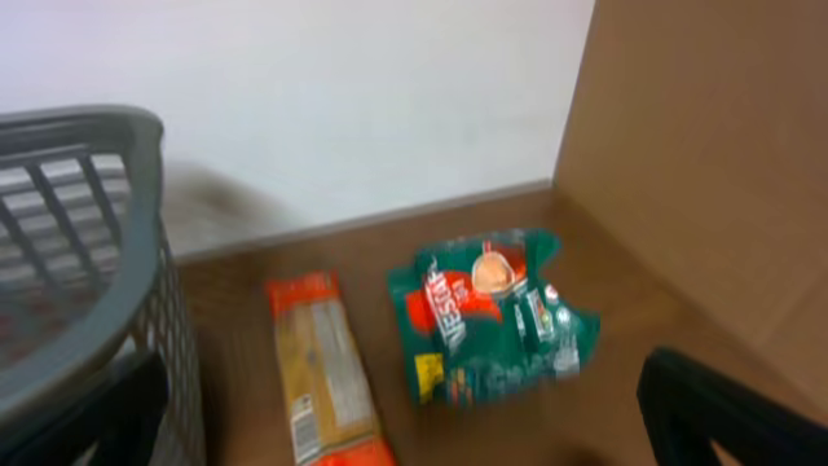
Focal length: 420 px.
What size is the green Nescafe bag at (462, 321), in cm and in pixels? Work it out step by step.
Actual span ≈ 18.3 cm
Edges: (403, 335), (561, 300)
Span in the image = √((561 − 403)² + (335 − 300)²) = 162 px
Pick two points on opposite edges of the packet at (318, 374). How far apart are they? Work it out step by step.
Actual span ≈ 8.3 cm
Edges: (282, 381), (361, 367)
Span in the image = √((361 − 282)² + (381 − 367)²) = 80 px
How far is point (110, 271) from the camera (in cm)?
41.9
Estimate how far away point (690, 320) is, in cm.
53.0
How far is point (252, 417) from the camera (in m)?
0.428
